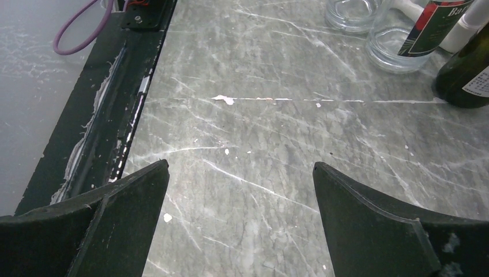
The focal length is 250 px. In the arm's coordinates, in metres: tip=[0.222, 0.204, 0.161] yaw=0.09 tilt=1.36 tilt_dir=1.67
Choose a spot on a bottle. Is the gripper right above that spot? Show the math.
Bottle: at (461, 83)
Going straight down, the gripper lands at: (252, 217)
Offset right in the image ≈ 0.269 m
Offset up in the image ≈ 0.154 m
Image right, in the arm's axes = (cos(yaw), sin(yaw)) = (cos(0.09), sin(0.09)) = (0.996, 0.090)
Image up, in the arm's axes = (-sin(yaw), cos(yaw)) = (-0.090, 0.996)
Move = offset right × image right + offset up × image up = 0.269 × (0.996, 0.090) + 0.154 × (-0.090, 0.996) = (0.254, 0.178) m
Goal = tip + move = (0.222, 0.204) + (0.254, 0.178) = (0.476, 0.382) m
Distance to move = √(0.254² + 0.178²) = 0.310 m
Lined up (within 0.02 m)? 0.310 ≥ 0.02, so no
